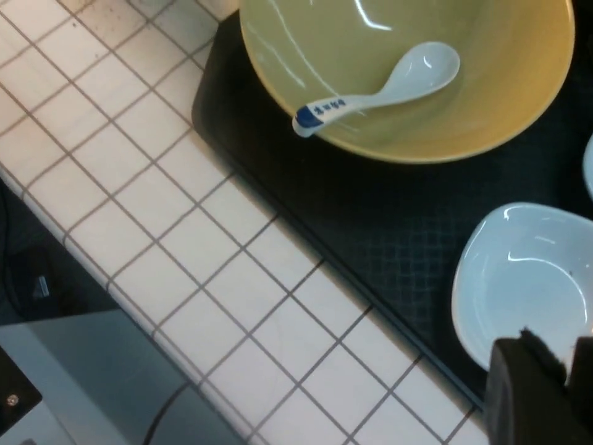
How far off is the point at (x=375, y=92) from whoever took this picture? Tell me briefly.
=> Somewhere near 43.3 centimeters.
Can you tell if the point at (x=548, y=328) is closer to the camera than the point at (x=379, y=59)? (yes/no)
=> Yes
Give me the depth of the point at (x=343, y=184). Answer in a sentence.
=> I'd say 41.9 centimeters.
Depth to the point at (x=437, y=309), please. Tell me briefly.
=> 38.6 centimeters from the camera.
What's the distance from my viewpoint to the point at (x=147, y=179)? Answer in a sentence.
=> That's 43.2 centimeters.
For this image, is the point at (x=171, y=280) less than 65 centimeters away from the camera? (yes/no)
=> Yes
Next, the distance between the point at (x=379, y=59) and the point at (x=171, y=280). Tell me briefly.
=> About 23.2 centimeters apart.
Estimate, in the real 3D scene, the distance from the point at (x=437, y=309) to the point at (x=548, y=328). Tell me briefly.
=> About 7.8 centimeters.
